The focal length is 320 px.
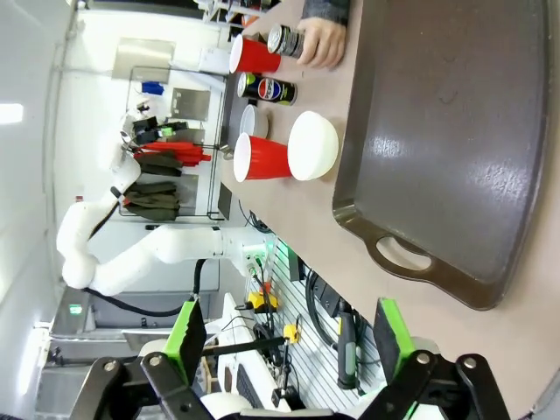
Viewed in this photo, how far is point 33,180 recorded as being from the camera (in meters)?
2.727

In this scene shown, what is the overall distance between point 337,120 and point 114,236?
4.029 metres

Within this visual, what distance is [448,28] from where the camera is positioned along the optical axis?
0.277m

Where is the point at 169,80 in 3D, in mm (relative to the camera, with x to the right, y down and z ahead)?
(-1389, -1698, 3532)

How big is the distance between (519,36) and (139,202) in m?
4.018

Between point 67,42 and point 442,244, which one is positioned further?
point 67,42

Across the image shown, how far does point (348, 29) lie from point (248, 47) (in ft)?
0.975

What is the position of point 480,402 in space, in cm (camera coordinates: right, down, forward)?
(5.8, 5.4, 6.7)

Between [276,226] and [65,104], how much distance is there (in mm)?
3812

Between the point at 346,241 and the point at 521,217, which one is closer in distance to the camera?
the point at 521,217

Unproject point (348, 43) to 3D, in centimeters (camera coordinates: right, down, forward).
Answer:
(11.1, -28.6, 45.9)

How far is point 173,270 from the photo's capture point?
166.53 inches

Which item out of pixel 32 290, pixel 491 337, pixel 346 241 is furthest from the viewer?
pixel 32 290

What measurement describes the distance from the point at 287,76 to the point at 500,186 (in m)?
0.554

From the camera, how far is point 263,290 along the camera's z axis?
1041 millimetres

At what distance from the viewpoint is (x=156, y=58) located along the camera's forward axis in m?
3.365

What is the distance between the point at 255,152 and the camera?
1.953 ft

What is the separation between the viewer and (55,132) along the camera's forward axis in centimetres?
312.4

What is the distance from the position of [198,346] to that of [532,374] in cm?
28.5

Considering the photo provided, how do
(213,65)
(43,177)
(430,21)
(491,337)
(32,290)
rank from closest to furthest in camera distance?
(491,337), (430,21), (32,290), (43,177), (213,65)

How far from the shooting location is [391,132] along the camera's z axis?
381mm

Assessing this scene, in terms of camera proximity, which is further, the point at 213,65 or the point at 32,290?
the point at 213,65

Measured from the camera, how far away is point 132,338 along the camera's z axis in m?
1.030
